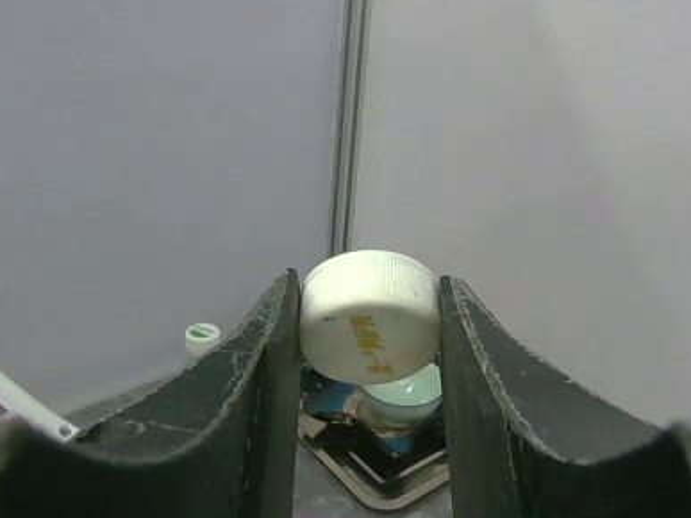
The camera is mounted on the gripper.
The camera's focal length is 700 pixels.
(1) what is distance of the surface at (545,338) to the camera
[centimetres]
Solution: 91.2 centimetres, roughly.
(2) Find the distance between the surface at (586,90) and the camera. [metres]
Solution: Maybe 0.773 metres.
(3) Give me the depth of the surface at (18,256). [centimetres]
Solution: 85.3 centimetres from the camera.
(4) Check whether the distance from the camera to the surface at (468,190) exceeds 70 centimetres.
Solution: yep
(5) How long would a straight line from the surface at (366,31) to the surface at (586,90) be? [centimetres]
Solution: 37.9 centimetres or so.
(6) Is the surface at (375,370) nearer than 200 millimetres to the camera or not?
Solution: yep
